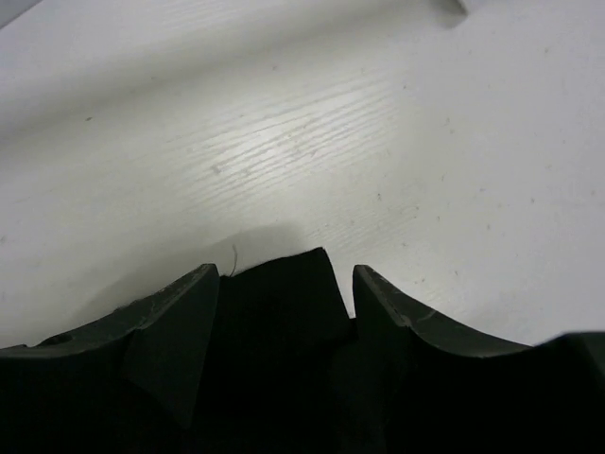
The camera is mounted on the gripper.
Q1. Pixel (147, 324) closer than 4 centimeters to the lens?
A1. No

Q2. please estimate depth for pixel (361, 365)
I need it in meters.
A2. Approximately 0.221 meters

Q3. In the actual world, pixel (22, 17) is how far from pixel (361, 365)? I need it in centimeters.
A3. Approximately 27.6 centimeters

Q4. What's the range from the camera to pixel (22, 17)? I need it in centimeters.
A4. Approximately 20.4 centimeters

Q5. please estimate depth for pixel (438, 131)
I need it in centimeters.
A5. Approximately 26.6 centimeters

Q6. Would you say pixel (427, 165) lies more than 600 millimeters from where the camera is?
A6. No

